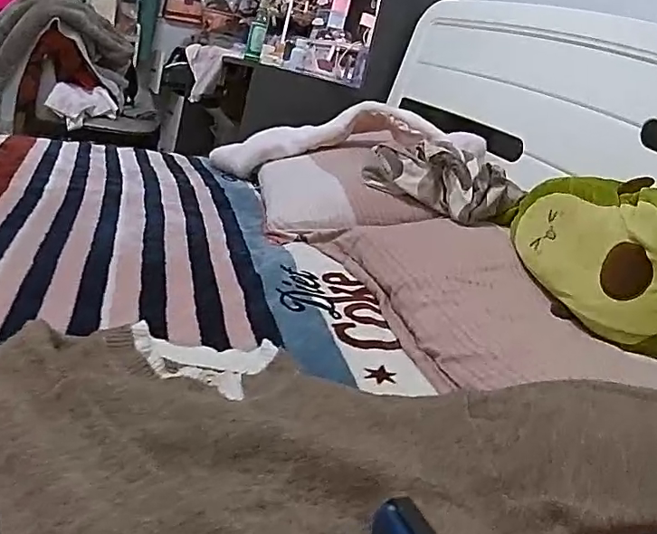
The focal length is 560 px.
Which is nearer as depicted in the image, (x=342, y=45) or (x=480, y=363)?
(x=480, y=363)

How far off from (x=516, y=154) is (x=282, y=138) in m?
0.505

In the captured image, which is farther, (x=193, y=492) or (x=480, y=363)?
(x=480, y=363)

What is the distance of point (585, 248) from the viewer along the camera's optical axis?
2.436 feet

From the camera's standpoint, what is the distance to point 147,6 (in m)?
2.495

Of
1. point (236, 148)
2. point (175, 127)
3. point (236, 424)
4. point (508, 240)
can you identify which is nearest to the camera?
point (236, 424)

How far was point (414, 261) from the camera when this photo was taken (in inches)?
31.05

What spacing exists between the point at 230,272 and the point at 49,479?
0.496 meters

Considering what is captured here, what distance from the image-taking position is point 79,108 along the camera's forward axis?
1.767 m

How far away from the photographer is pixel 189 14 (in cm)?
267.7

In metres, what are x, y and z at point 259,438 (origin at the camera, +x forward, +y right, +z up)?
(0.382, -0.048, -0.122)

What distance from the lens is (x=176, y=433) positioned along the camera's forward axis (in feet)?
1.209

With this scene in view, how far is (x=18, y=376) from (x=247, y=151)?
93.1 cm

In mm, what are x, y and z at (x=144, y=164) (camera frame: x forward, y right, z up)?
(1169, -396, 235)

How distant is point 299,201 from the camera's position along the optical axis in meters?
0.989

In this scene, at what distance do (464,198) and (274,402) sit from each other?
0.562 metres

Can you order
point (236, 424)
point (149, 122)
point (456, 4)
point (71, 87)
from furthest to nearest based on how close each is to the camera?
1. point (149, 122)
2. point (71, 87)
3. point (456, 4)
4. point (236, 424)

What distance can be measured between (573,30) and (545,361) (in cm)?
79.5

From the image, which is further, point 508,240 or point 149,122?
point 149,122

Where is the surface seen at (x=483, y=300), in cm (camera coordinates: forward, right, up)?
(71.0, 20.5, -3.8)

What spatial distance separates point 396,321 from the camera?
0.714 metres

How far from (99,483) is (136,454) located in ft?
0.127

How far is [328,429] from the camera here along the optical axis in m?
0.431
